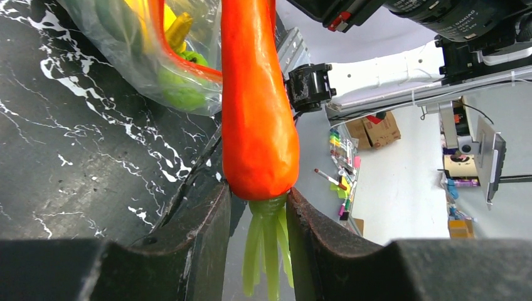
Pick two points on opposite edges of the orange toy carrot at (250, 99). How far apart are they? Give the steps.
True size ~ 3.2 cm
Endpoints: (222, 100), (287, 99)
Size in pixels = sqrt((287 - 222)**2 + (100 - 99)**2) = 65 px
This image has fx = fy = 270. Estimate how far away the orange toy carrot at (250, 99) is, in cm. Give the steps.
Depth = focal length * true size / size in pixels = 270 * 3.2 / 65 = 13.3 cm
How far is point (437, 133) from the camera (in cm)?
277.2
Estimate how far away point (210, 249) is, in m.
0.079
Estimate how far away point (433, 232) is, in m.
2.164
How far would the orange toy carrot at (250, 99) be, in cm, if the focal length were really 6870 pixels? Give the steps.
Depth = focal length * true size / size in pixels = 6870 * 3.2 / 65 = 338.2 cm
